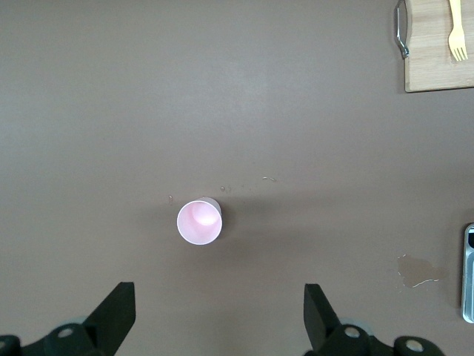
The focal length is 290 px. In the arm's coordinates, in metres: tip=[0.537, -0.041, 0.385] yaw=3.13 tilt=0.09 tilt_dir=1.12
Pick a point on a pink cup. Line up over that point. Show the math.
Pink cup: pixel (200, 218)
Going straight down, the gripper lands at: (242, 179)
Offset right in the image ≈ -0.080 m
Offset up in the image ≈ -0.072 m
Image right, in the arm's axes = (cos(yaw), sin(yaw)) = (cos(3.13), sin(3.13)) = (-1.000, 0.012)
Image up, in the arm's axes = (-sin(yaw), cos(yaw)) = (-0.012, -1.000)
Move = offset right × image right + offset up × image up = -0.080 × (-1.000, 0.012) + (-0.072) × (-0.012, -1.000) = (0.081, 0.071) m
Goal = tip + move = (0.537, -0.041) + (0.081, 0.071) = (0.618, 0.030) m
Distance to move = √(0.081² + 0.071²) = 0.108 m
Lined up before the move (within 0.02 m)? 0.108 ≥ 0.02, so no
